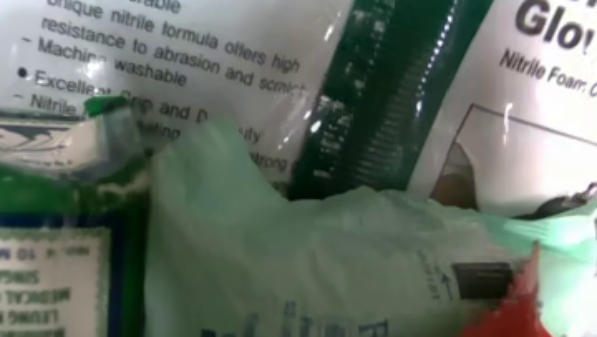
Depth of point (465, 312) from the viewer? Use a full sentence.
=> The distance from the camera to point (465, 312) is 75mm.
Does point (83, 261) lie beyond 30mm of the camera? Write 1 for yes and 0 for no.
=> 1
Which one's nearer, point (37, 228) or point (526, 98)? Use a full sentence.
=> Looking at point (37, 228) and point (526, 98), the camera sits closer to point (37, 228).
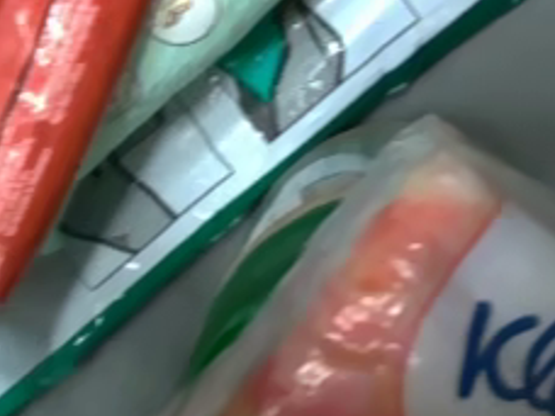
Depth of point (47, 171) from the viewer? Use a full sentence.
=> The distance from the camera to point (47, 171) is 132mm.
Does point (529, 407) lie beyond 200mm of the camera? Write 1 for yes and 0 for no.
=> 0
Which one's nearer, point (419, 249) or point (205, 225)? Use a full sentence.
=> Looking at point (419, 249) and point (205, 225), the camera sits closer to point (419, 249).
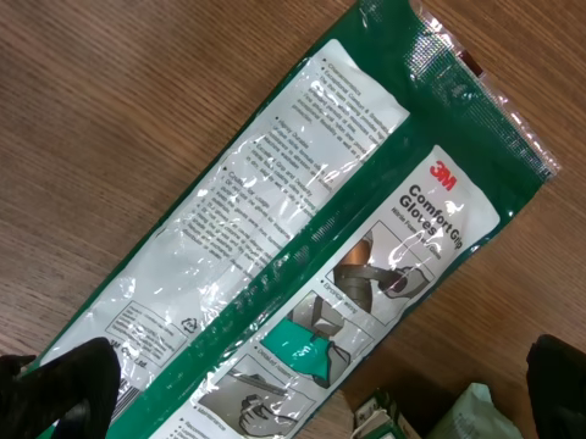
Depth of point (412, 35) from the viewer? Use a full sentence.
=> The distance from the camera to point (412, 35) is 191mm.
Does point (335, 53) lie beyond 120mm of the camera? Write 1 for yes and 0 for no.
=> 1
